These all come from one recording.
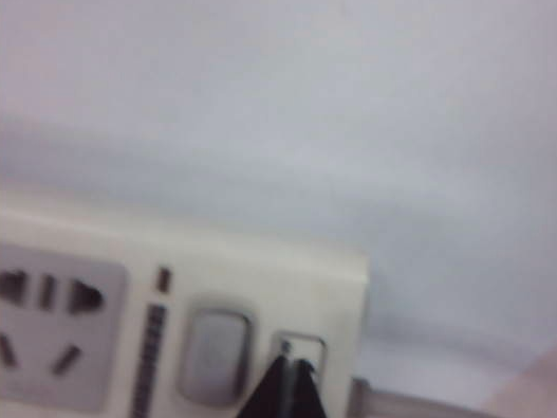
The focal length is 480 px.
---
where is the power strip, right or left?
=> left
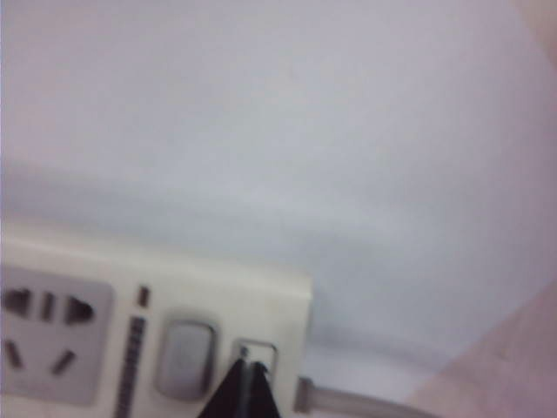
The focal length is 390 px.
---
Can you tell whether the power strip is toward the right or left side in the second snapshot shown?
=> left
